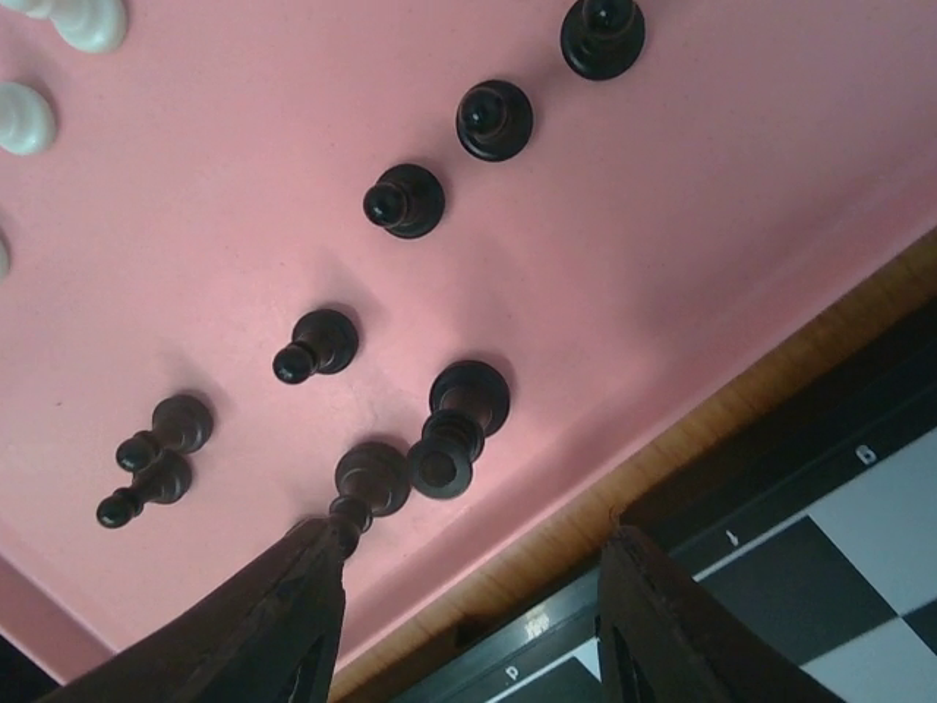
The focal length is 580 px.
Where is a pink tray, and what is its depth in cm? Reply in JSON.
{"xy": [691, 201], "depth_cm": 11.7}
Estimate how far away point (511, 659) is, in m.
0.142
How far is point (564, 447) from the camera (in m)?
0.136
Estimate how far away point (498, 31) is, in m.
0.114
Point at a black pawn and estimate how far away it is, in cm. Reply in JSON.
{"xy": [603, 30], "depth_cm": 9.3}
